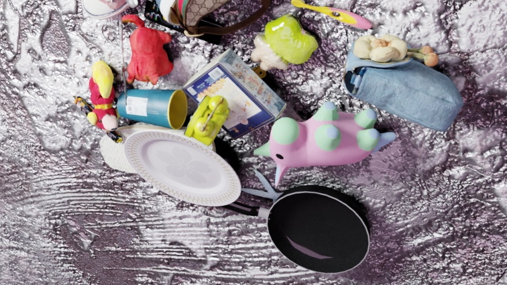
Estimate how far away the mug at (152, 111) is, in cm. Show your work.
Opposite edges: (117, 108), (187, 108)
Real size parallel to the image plane ≈ 13.8 cm
Size in pixels = 187 − 117 = 70 px
Focal length ≈ 620 px
Distance from the camera = focal length × real size ÷ size in pixels = 620 × 13.8 ÷ 70 = 122.2 cm
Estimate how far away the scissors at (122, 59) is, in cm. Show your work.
Opposite edges: (120, 19), (125, 94)
Real size parallel to the image plane ≈ 14.1 cm
Size in pixels = √((125 − 120)² + (94 − 19)²) = 75 px
Distance from the camera = focal length × real size ÷ size in pixels = 620 × 14.1 ÷ 75 = 116.6 cm
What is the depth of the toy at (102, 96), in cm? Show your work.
Opposite edges: (100, 60), (107, 132)
Real size parallel to the image plane ≈ 14.3 cm
Size in pixels = √((107 − 100)² + (132 − 60)²) = 72 px
Distance from the camera = focal length × real size ÷ size in pixels = 620 × 14.3 ÷ 72 = 123.1 cm
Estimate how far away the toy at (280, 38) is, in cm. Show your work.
Opposite edges: (260, 68), (302, 26)
Real size parallel to the image plane ≈ 10.1 cm
Size in pixels = √((302 − 260)² + (68 − 26)²) = 59 px
Distance from the camera = focal length × real size ÷ size in pixels = 620 × 10.1 ÷ 59 = 106.1 cm
